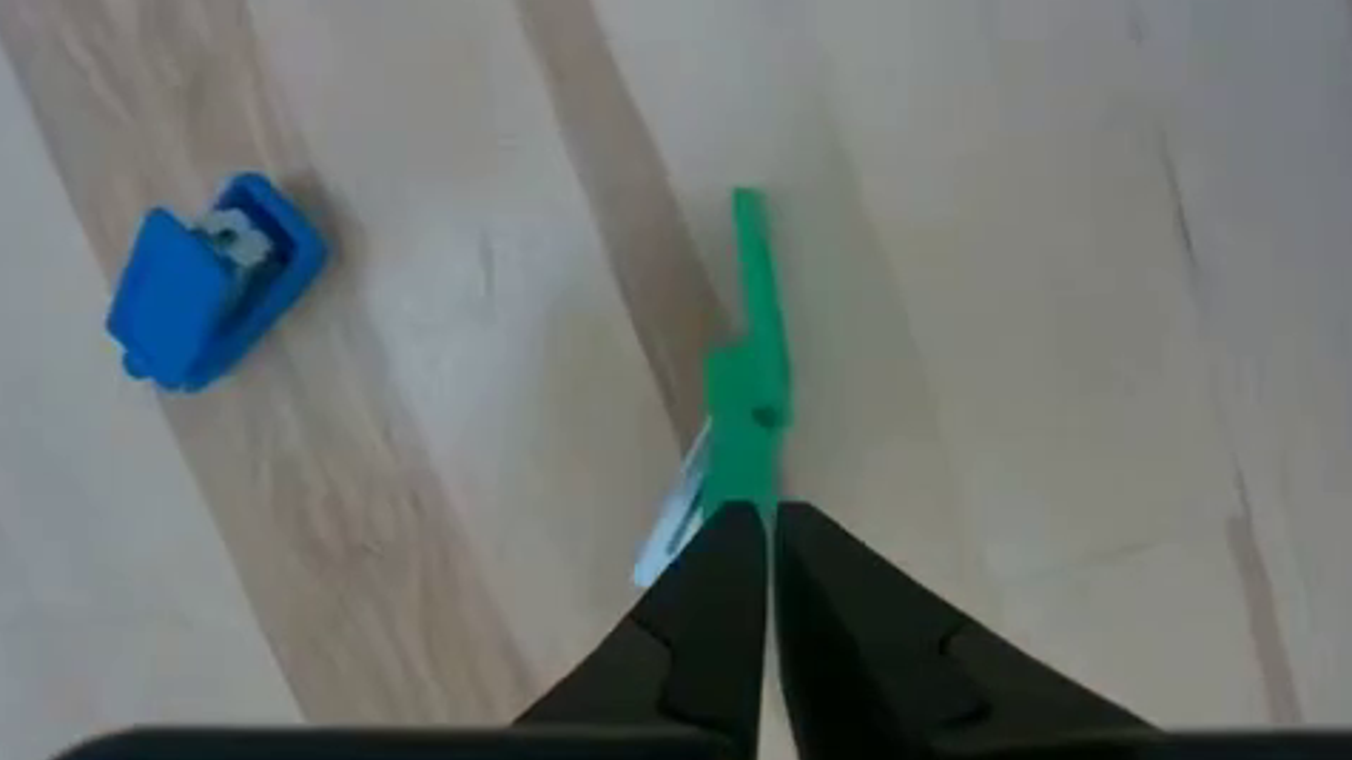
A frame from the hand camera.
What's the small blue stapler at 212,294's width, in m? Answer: 0.03m, roughly.
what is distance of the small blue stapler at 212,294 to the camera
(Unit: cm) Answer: I'd estimate 14cm.
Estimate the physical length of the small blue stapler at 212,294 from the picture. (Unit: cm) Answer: Roughly 4cm.
